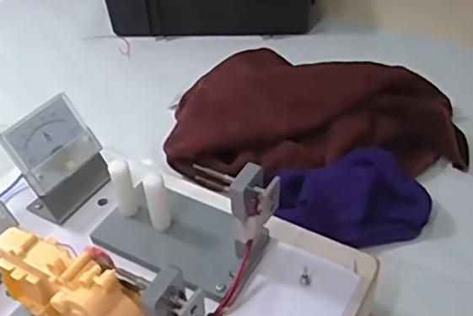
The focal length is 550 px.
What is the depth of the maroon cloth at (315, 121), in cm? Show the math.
Edge pixels: (165, 138), (466, 138)
True size ≈ 32.7 cm
Size in pixels = 466 - 165 = 301 px
Distance from the camera = focal length × true size / size in pixels = 550 × 32.7 / 301 = 59.8 cm
